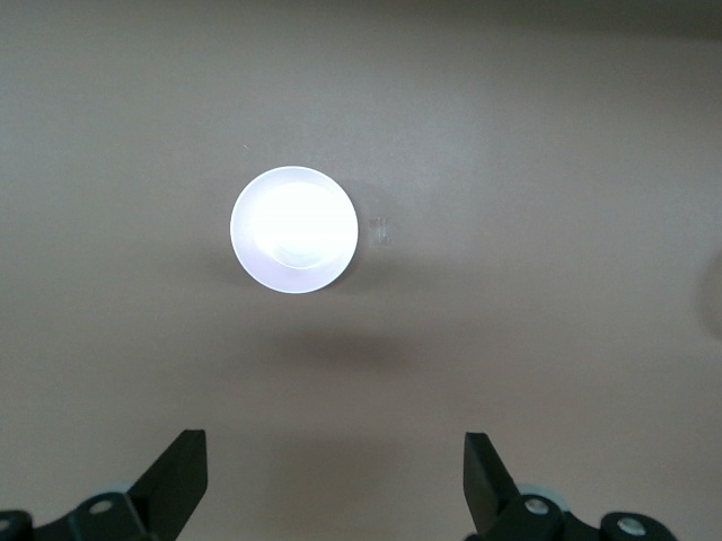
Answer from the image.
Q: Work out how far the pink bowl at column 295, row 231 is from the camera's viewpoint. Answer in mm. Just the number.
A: 449
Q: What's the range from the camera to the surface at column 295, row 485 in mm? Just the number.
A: 501
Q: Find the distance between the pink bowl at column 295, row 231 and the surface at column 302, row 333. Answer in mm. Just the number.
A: 110
